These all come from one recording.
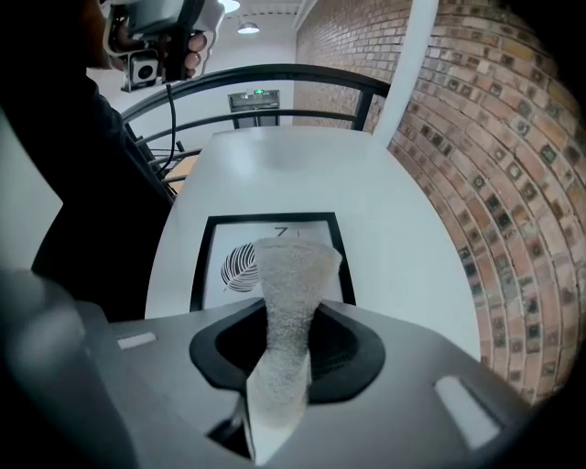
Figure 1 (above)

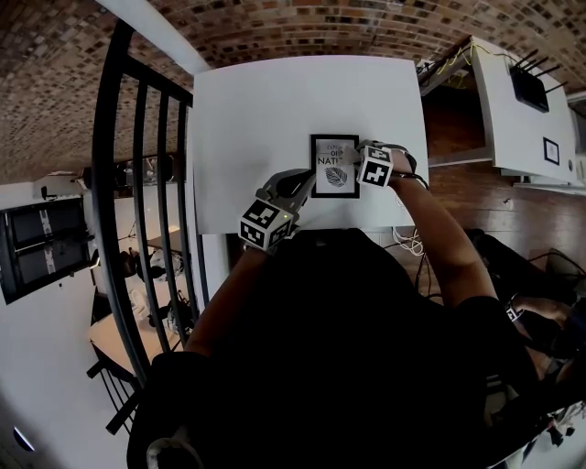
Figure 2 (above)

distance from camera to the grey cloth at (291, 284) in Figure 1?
About 86 mm
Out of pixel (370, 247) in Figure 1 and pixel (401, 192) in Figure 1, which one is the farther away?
Pixel (401, 192) in Figure 1
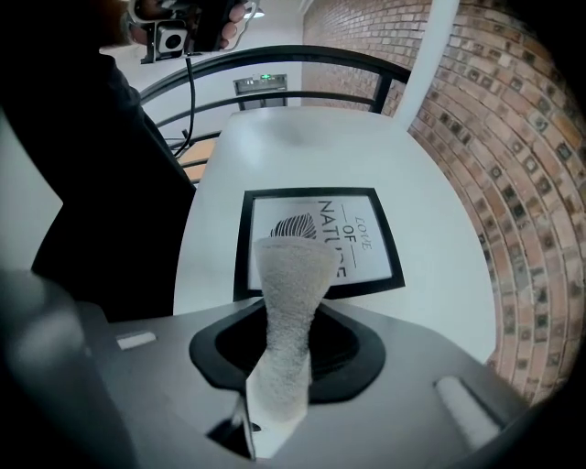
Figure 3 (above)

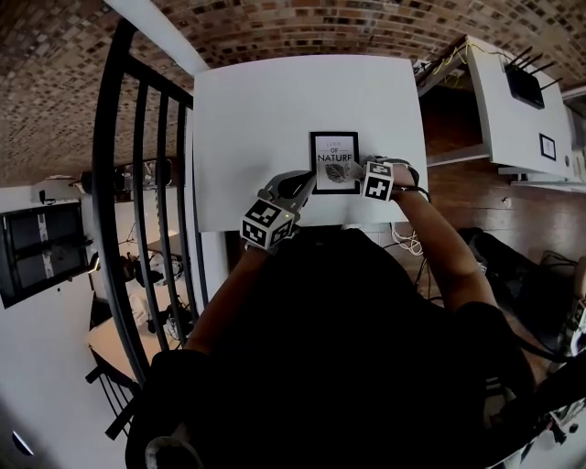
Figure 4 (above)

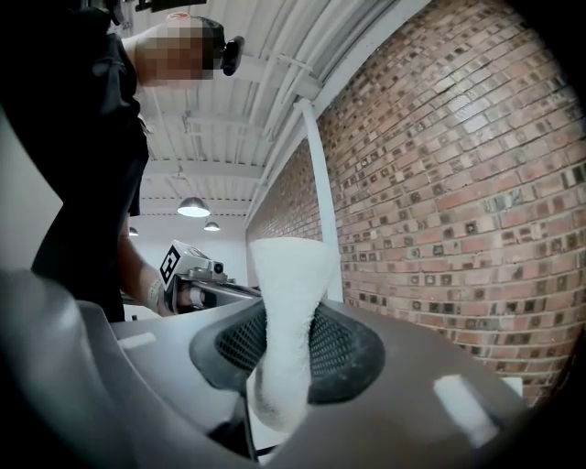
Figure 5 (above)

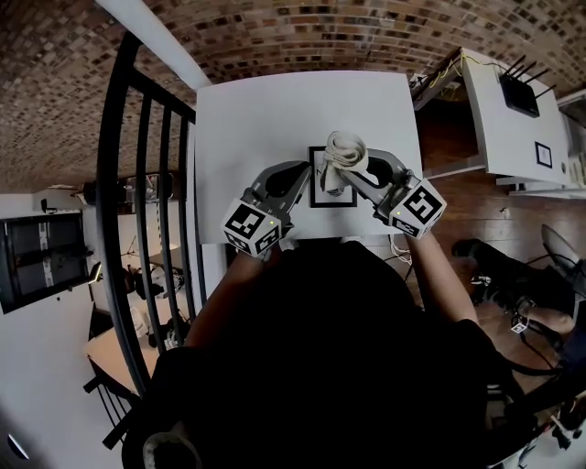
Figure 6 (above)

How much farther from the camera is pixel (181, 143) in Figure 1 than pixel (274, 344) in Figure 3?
2321 mm
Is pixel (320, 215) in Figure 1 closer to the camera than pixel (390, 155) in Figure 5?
Yes
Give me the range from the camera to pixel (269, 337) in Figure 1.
About 82 mm
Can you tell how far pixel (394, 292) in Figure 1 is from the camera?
About 160 mm
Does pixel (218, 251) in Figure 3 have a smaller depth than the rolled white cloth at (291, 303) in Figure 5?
No
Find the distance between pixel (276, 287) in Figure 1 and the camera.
About 86 mm
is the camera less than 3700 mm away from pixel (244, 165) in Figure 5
Yes
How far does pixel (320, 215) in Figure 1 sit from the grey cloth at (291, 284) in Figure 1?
About 149 mm
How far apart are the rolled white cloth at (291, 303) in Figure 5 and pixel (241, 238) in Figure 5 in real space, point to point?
About 4401 mm
